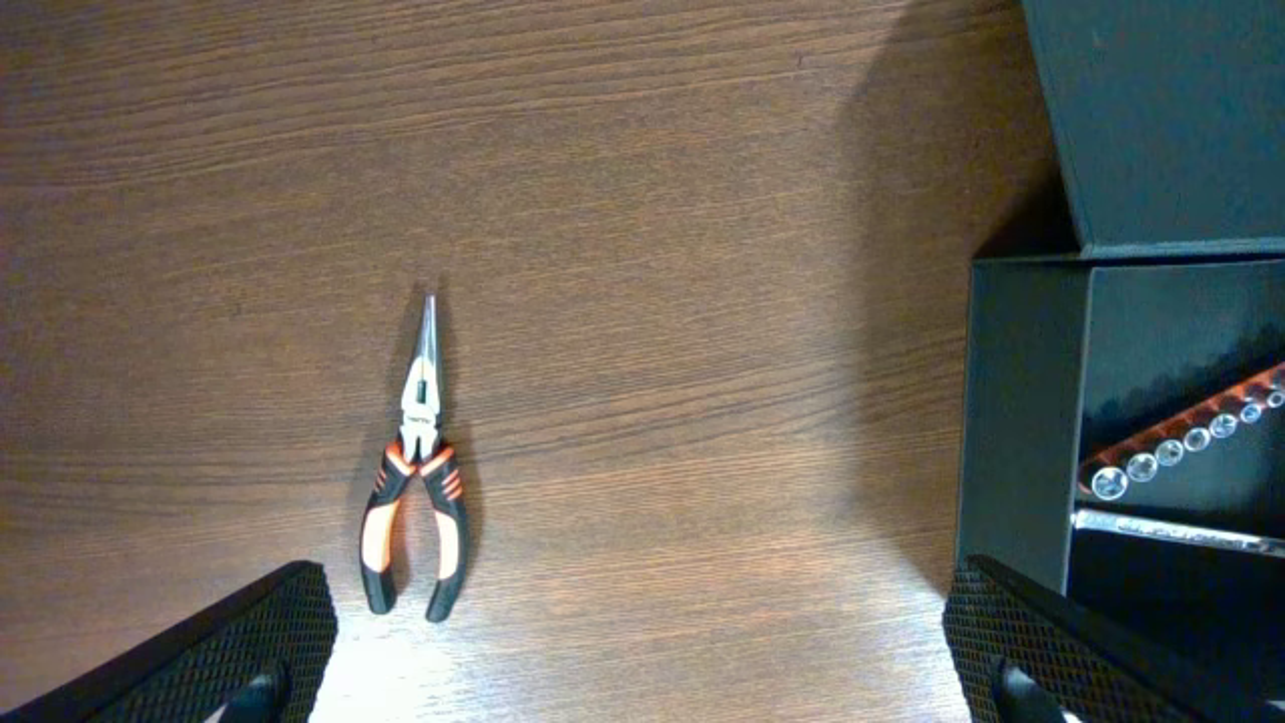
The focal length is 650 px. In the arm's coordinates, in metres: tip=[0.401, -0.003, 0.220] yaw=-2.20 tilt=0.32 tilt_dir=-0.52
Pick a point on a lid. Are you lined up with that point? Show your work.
Lid: at (1161, 69)
Spot straight below the gripper: (658, 365)
Gap right in the picture ≈ 0.192 m
Gap up in the picture ≈ 0.126 m
Picture right, in the arm's axes = (cos(yaw), sin(yaw)) = (cos(-2.20), sin(-2.20)) = (-0.589, -0.808)
Picture up, in the arm's axes = (-sin(yaw), cos(yaw)) = (0.808, -0.589)
Move = gap right · picture right + gap up · picture up = 0.192 · (-0.589, -0.808) + 0.126 · (0.808, -0.589) = (-0.011, -0.229) m
Target = tip + move = (0.401, -0.003) + (-0.011, -0.229) = (0.390, -0.232) m
Distance to move = √((-0.011)² + (-0.229)²) = 0.229 m
Lined up (within 0.02 m)? 0.229 ≥ 0.02, so no
